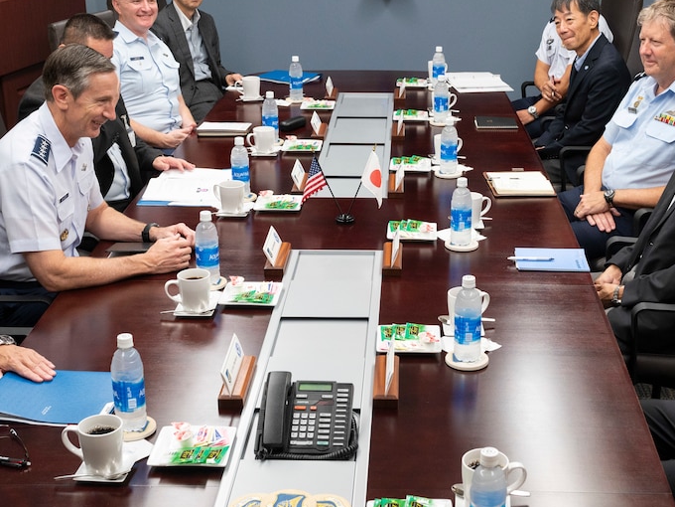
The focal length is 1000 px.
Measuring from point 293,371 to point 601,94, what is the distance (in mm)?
2819

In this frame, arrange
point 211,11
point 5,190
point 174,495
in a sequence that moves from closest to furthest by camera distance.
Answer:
1. point 174,495
2. point 5,190
3. point 211,11

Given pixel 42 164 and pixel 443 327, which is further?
pixel 42 164

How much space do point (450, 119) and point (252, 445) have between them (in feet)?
9.03

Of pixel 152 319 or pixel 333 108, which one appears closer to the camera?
pixel 152 319

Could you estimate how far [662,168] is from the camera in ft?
12.3

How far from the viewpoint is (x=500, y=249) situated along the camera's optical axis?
2921mm

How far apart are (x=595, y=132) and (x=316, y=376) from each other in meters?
2.80

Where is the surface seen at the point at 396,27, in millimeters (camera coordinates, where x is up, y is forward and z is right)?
(1539, 6903, 406)

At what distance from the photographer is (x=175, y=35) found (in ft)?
17.9

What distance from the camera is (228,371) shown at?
81.8 inches

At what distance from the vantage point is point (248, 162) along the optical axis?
3.72 metres

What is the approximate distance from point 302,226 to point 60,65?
0.85 meters

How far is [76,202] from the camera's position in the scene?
122 inches

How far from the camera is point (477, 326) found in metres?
2.24

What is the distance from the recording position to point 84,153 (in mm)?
3145

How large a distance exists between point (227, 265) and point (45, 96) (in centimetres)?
85

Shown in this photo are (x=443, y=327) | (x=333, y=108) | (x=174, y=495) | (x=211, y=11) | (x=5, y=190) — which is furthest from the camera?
(x=211, y=11)

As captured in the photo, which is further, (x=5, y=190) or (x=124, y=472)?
(x=5, y=190)

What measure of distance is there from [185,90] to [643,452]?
13.5 ft

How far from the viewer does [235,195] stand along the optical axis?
10.6 ft

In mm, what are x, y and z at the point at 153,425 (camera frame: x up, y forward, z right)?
(-338, 1979, -360)

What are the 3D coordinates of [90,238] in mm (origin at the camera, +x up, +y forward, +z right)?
(50, 3436, -829)
